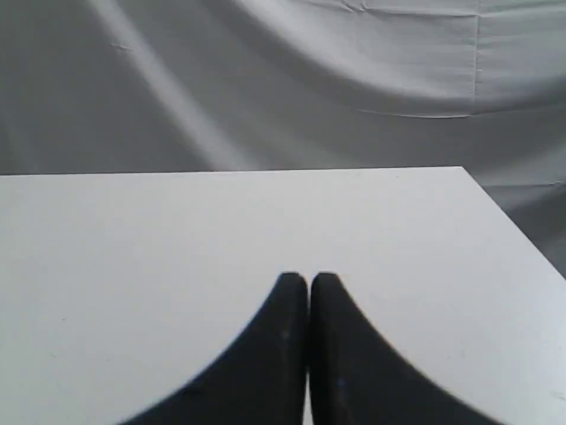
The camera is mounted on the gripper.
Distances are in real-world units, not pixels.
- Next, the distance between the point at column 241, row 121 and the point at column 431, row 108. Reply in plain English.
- distance from the point at column 241, row 121 to the point at column 431, row 108 is roughly 362 millimetres
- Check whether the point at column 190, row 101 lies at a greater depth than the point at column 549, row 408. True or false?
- true
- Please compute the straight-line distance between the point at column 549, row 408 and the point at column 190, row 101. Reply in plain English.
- Measured in 3D, the distance from the point at column 549, row 408 to the point at column 190, row 101 is 758 millimetres.
